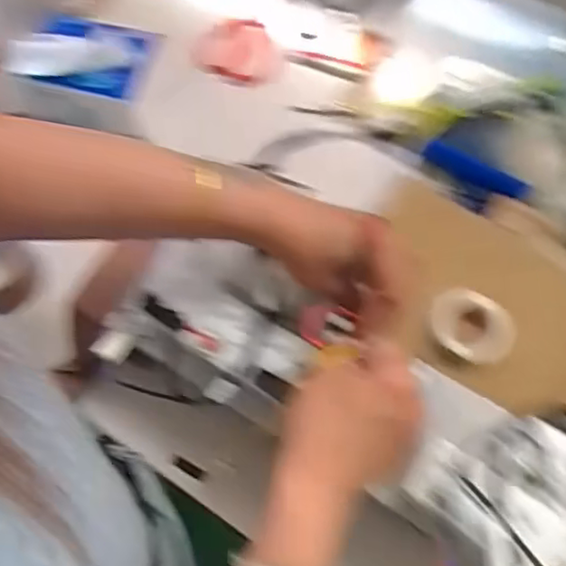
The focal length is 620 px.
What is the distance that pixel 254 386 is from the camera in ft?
1.47

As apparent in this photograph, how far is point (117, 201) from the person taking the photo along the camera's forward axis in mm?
399

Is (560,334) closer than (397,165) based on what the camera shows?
Yes

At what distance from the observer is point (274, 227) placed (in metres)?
0.41

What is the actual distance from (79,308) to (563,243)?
17.66 inches

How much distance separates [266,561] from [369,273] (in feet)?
0.63

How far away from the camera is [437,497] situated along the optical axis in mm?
414

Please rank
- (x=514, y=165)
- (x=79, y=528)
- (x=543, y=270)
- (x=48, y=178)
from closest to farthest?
(x=79, y=528) → (x=48, y=178) → (x=543, y=270) → (x=514, y=165)

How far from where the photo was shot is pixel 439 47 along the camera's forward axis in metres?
0.65

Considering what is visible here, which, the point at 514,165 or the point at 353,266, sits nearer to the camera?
the point at 353,266

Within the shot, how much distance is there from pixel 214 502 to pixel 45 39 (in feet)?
1.57

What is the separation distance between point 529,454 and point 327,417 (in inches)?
5.98

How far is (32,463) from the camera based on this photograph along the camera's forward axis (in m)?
0.26

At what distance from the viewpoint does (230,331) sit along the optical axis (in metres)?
0.47

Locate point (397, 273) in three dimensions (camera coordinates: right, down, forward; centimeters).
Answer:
(7.7, -0.6, 41.8)

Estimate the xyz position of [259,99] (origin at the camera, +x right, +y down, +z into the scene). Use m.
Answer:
(-0.026, -0.205, 0.702)

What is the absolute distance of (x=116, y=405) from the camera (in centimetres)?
53.9

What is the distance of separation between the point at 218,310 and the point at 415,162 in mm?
305

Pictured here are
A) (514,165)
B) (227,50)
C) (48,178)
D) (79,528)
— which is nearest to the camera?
(79,528)

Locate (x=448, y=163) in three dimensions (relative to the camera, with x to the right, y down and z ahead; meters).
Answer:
(0.169, -0.122, 0.645)

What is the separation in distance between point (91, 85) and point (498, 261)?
0.42m

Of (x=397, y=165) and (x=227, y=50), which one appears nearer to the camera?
(x=397, y=165)

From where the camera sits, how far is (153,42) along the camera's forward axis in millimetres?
624
